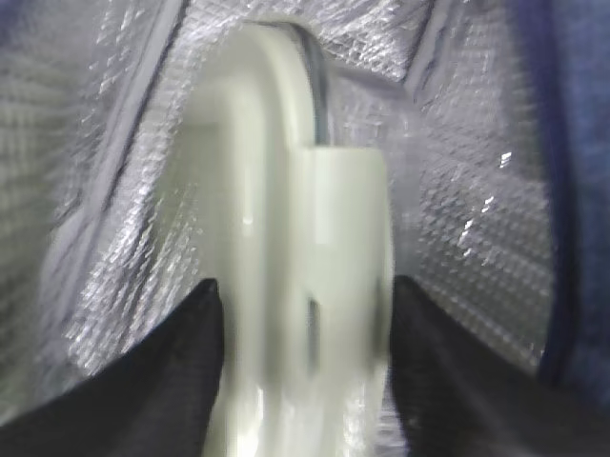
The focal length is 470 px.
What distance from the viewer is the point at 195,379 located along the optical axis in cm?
9.2

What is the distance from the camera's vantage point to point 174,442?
0.255 ft

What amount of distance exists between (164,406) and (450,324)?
0.180ft

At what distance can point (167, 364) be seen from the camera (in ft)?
0.258

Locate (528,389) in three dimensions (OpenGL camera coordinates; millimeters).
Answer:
(34, -27, -72)

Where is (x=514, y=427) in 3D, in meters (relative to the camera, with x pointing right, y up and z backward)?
(0.027, -0.028, -0.061)

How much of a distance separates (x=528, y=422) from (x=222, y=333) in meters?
0.071

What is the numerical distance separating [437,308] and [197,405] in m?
0.052

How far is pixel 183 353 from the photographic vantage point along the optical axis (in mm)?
84

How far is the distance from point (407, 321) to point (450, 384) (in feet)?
0.076

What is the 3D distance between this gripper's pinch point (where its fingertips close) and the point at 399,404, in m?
0.032

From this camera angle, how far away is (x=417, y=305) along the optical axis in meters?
0.099

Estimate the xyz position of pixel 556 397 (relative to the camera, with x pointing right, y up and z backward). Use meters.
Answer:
(0.037, -0.028, -0.070)

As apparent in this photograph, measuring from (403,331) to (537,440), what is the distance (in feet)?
0.141

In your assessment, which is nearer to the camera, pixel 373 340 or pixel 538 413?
pixel 538 413

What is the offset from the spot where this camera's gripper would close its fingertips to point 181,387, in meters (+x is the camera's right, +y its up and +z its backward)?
(-0.021, -0.005, 0.039)

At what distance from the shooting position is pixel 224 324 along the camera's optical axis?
109 millimetres

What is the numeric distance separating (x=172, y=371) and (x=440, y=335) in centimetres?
4.8

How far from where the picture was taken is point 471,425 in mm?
65

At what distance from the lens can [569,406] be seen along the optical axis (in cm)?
6.7

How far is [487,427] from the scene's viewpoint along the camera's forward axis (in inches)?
2.39
